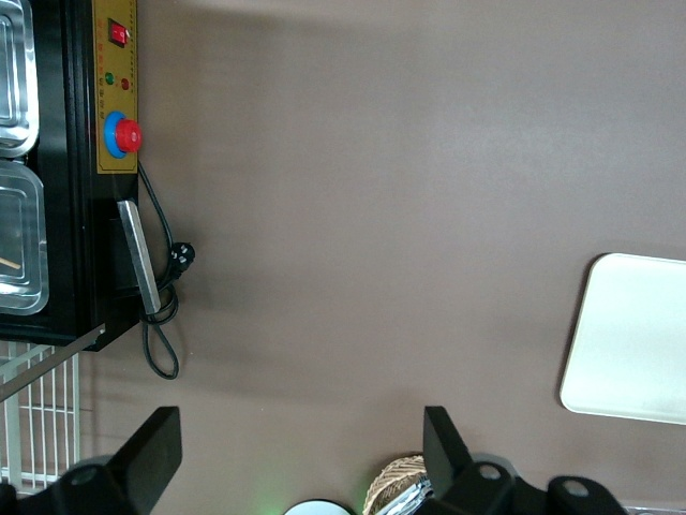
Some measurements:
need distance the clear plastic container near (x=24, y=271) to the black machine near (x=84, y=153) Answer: 151 mm
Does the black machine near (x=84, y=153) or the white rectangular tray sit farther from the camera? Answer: Probably the white rectangular tray.
